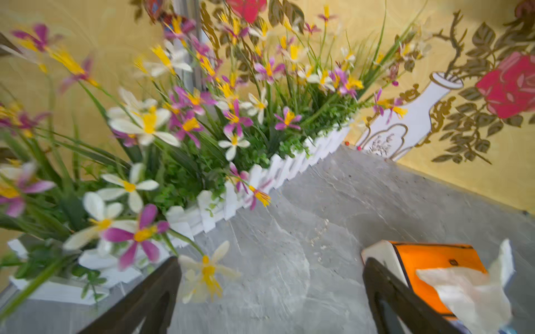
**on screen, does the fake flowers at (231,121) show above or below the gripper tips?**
Above.

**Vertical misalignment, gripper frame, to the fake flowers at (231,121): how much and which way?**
Up: 35 mm.

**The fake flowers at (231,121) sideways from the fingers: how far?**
Left: 39 mm.

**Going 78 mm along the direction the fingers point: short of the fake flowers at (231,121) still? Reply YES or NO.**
YES.

